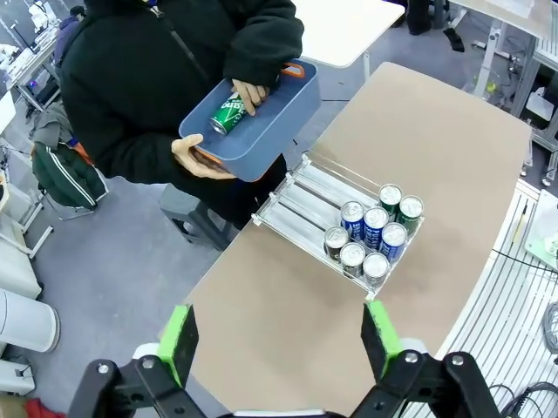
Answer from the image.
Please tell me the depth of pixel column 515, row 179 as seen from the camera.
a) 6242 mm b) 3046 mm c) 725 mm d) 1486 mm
c
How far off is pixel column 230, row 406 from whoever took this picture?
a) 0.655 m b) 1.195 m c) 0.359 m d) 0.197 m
a
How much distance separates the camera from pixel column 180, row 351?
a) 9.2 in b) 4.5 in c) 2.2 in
b
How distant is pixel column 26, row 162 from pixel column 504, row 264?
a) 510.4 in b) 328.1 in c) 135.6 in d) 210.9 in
c
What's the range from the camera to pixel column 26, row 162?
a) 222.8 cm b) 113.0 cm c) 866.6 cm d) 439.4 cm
a
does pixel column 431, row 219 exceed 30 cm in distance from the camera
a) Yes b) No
a
